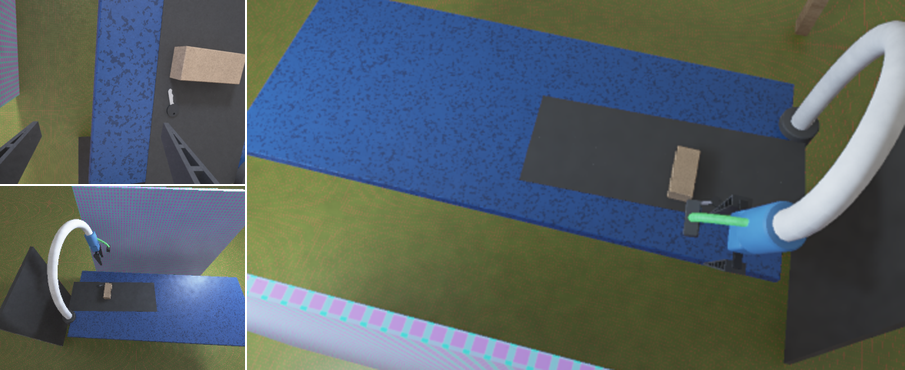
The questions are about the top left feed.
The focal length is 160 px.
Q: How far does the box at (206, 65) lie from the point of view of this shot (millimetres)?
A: 247 mm, roughly.
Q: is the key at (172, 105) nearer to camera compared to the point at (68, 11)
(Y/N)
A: Y
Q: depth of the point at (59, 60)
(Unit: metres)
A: Around 0.868 m.
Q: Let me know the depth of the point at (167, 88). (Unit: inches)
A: Around 10.8 in.
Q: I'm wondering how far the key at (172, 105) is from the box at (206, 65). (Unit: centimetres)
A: Around 8.6 cm.
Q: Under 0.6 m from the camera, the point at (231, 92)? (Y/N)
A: Y
